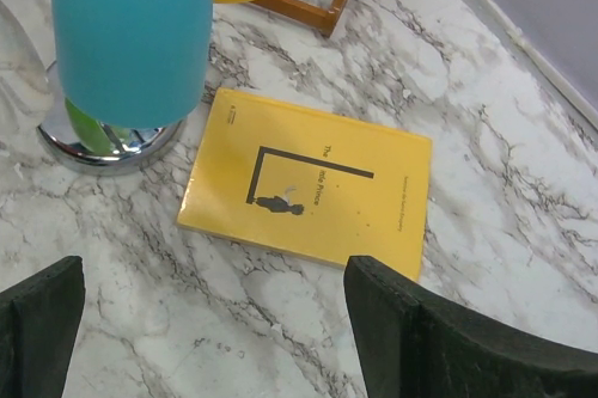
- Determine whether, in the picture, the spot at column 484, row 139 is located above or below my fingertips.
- above
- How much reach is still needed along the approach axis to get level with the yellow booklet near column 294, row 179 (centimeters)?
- 21.2 cm
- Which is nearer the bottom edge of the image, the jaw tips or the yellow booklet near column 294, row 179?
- the jaw tips
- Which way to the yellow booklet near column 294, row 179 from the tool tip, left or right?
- right
